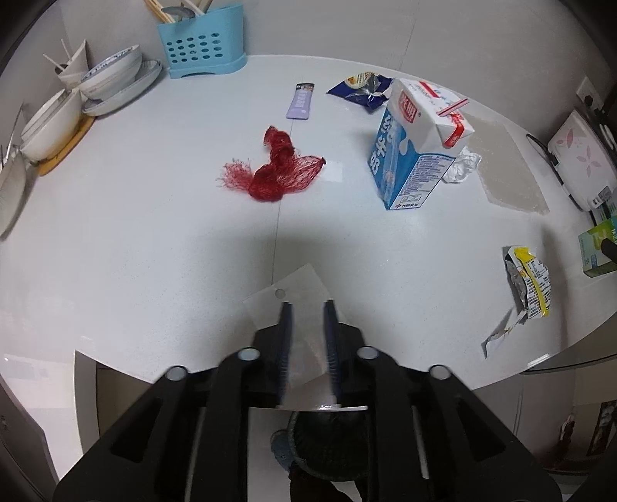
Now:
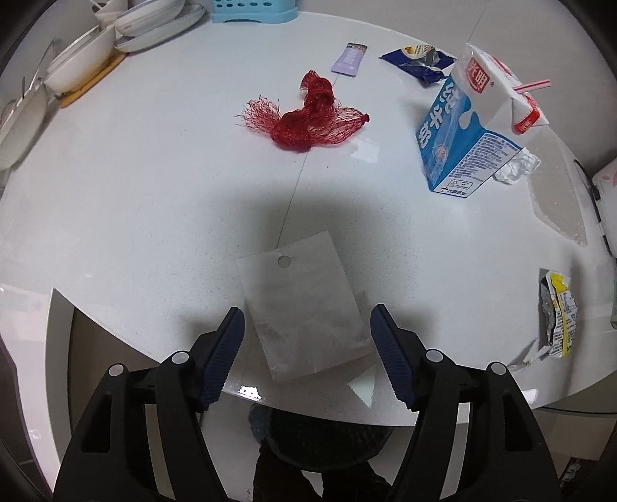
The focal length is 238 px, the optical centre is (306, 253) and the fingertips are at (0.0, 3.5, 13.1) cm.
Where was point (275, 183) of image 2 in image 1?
[260, 232]
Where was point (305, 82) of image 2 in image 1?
[268, 138]
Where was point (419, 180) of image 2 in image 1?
[376, 203]
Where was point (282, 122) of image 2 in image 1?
[255, 180]
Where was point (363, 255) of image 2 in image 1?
[340, 276]
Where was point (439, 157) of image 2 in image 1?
[388, 181]
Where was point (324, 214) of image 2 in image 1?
[303, 249]
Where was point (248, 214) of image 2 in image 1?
[243, 261]
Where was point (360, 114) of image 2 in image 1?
[318, 159]
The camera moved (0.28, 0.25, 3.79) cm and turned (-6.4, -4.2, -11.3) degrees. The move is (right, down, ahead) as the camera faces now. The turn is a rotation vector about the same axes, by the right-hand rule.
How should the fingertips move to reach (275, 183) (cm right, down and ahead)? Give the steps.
Same point in image 1: (260, 232)
Lens distortion: too large to triangulate
Depth ≈ 15.9 cm
Right of the camera = (x − centre x) × depth ÷ focal length = (275 − 306) × 15.9 ÷ 238 = -2.1 cm
Down from the camera = (y − centre y) × depth ÷ focal length = (183 − 253) × 15.9 ÷ 238 = -4.7 cm
From the fingertips = (right, down, depth) − fingertips = (-2.1, -4.7, 15.9) − (0.0, 3.5, 13.1) = (-2.1, -8.2, 2.8) cm
Between the fingers? no
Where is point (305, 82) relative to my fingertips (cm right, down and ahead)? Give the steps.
Same point in image 1: (268, 138)
Lens distortion: too large to triangulate
Depth ≈ 15.9 cm
Right of the camera ≈ 0.0 cm
Down from the camera ≈ -14.1 cm
From the fingertips = (right, down, depth) − fingertips = (0.0, -14.1, 15.9) − (0.0, 3.5, 13.1) = (0.0, -17.6, 2.8) cm
Between the fingers? no
